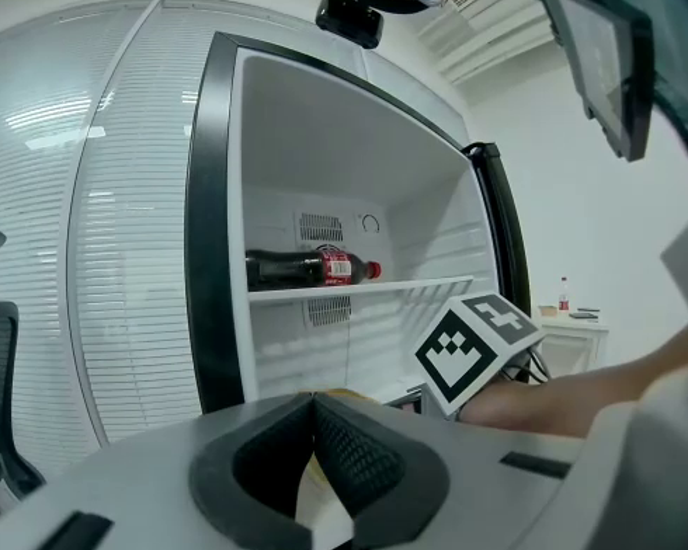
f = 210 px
i need the depth for the open fridge @ 214,205
9.2 centimeters
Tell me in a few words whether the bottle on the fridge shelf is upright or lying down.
Lying on its side
Checking: how far is the cola bottle @ 308,268 from my camera right now?
27.1 centimeters
Depth estimate for the spot at pixel 128,275, please.
38.3 centimeters
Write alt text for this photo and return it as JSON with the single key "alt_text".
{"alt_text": "Wrist-level view of a gripper in front of an open fridge with a dark soda bottle on its shelf, while an arm and a cube with black-and-white markers appear at the right."}
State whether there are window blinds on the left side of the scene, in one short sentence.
Yes, there are white horizontal blinds on the left.
